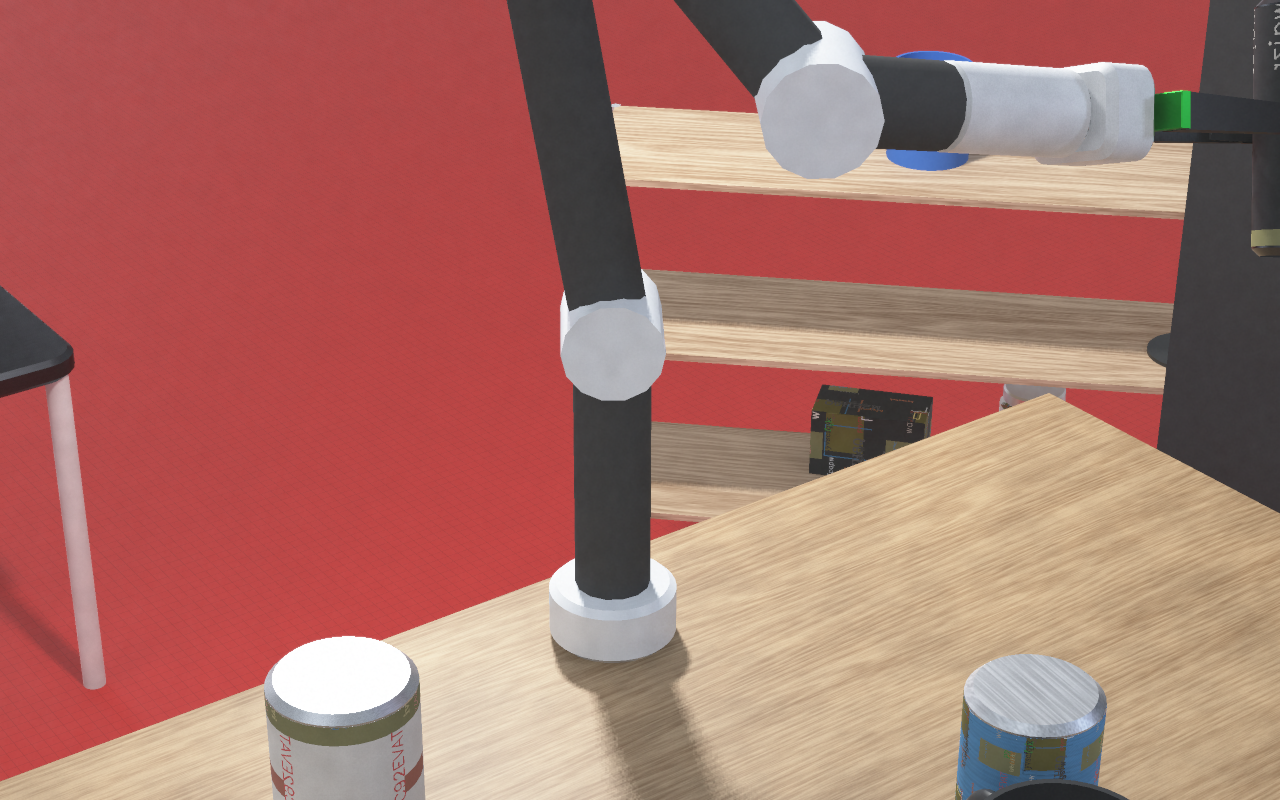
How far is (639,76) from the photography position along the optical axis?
16.161 feet

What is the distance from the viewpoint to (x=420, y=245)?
4.136 metres

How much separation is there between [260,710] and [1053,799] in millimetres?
459

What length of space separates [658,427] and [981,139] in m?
1.608

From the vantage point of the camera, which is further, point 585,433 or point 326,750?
point 585,433

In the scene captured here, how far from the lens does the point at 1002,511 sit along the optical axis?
147.8cm

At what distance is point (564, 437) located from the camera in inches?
137.89

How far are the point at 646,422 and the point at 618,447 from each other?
0.021 metres

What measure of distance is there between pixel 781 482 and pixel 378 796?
1.502 metres

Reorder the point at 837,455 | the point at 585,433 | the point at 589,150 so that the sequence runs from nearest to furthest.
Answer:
the point at 589,150 → the point at 585,433 → the point at 837,455

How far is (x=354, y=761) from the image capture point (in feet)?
3.605

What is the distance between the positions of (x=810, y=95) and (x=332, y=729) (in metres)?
0.366

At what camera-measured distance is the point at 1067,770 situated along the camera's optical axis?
3.520 ft

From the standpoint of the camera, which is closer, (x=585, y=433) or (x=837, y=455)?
(x=585, y=433)

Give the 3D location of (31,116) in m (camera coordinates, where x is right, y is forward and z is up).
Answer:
(-1.224, 4.704, 0.570)

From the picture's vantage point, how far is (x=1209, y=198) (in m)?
1.634

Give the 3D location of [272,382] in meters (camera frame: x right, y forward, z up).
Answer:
(-0.575, 3.661, 0.027)

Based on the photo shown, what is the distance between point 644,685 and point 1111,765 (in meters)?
0.258

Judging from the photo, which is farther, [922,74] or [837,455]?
[837,455]

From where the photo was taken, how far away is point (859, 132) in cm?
105.2

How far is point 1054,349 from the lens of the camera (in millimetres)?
2446

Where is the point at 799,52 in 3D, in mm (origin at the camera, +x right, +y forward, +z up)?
(72, 1055, 157)

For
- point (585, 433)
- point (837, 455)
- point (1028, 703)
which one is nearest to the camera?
point (1028, 703)
